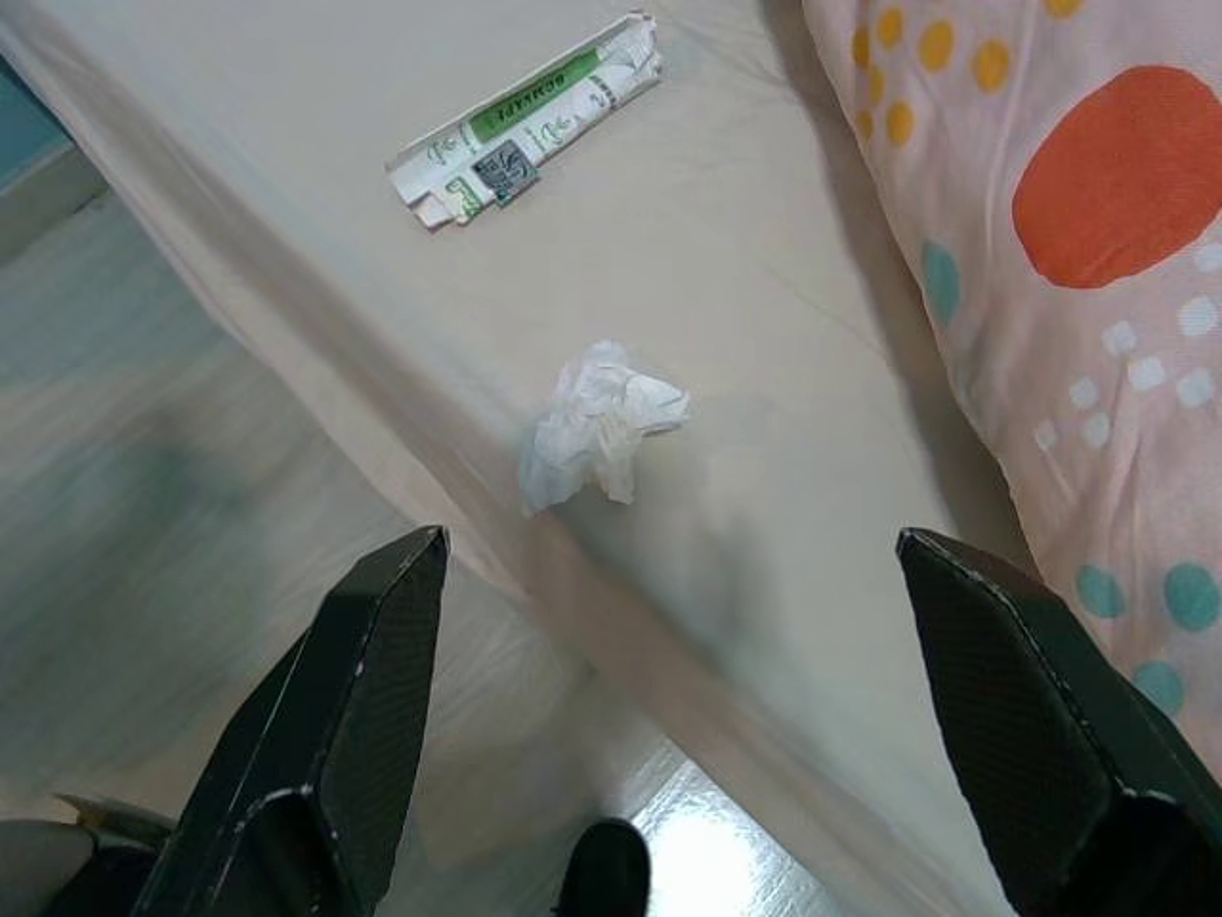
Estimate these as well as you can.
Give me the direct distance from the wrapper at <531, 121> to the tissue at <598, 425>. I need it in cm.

Roughly 16.6 cm in a straight line.

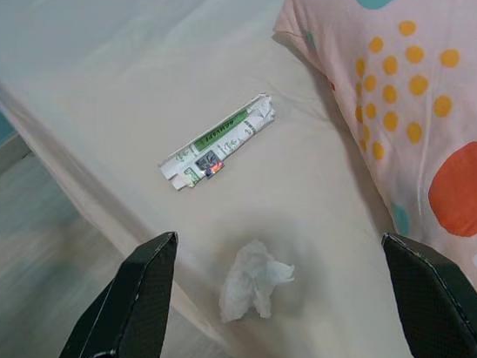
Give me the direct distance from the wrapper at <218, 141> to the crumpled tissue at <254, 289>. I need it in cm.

Roughly 17.1 cm in a straight line.

